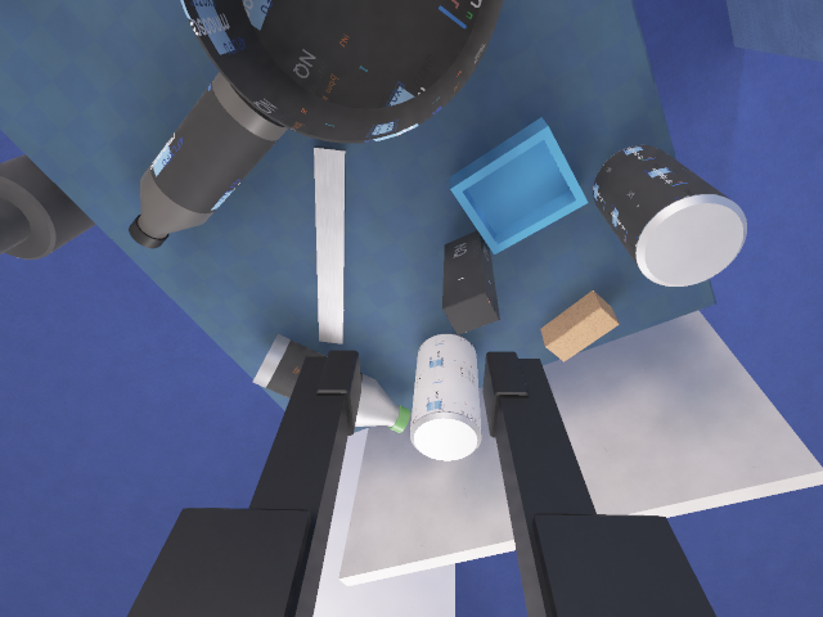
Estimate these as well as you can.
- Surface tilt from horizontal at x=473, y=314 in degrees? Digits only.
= 0
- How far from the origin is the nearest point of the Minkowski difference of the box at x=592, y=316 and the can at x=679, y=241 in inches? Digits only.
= 3.0
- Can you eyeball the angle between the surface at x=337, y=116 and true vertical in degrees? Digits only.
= 7
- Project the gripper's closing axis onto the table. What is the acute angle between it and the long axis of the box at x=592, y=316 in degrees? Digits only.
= 49
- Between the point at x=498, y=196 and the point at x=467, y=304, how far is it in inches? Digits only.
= 4.6
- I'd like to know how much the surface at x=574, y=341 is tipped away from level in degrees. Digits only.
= 0
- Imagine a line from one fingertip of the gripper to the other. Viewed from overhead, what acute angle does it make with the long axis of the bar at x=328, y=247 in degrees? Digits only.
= 84
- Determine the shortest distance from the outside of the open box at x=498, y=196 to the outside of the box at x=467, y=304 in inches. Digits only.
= 0.2
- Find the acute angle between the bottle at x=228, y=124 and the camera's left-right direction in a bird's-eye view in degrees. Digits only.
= 43
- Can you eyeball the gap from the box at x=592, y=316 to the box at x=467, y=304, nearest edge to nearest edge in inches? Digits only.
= 4.1
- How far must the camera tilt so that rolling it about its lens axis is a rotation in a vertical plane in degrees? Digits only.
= 55
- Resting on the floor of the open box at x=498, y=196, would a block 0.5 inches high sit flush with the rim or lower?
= Yes.
